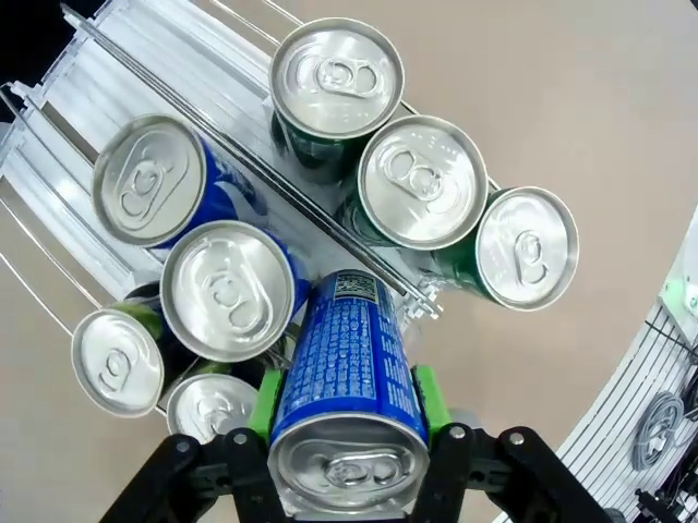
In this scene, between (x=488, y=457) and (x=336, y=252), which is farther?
(x=336, y=252)

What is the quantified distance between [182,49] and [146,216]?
0.198m

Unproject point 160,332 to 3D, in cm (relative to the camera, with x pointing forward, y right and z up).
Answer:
(16.2, -8.6, -3.1)

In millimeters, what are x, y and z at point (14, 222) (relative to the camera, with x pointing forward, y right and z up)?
(251, -295, 37)

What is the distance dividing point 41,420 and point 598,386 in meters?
0.546

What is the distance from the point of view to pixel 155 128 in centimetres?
13.1

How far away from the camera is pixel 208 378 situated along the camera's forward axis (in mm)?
159

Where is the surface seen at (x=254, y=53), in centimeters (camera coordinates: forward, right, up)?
(26.1, -7.3, 16.0)

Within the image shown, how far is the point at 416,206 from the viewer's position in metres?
0.147

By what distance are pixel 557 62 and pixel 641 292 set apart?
0.243 metres

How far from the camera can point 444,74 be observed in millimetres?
283

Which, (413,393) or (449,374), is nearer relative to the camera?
(413,393)

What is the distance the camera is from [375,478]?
102mm

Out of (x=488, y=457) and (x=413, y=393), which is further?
(x=413, y=393)

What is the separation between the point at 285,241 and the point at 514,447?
215 millimetres

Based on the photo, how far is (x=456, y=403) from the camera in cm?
30.8

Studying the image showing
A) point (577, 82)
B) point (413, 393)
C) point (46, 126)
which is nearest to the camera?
point (413, 393)

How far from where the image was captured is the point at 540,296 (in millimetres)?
157

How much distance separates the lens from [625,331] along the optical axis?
0.325 m

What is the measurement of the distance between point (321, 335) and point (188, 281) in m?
0.053

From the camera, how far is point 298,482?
102 millimetres

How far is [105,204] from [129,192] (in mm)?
12

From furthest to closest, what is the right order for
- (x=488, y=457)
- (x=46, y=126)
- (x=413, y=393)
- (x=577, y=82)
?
(x=577, y=82), (x=46, y=126), (x=413, y=393), (x=488, y=457)
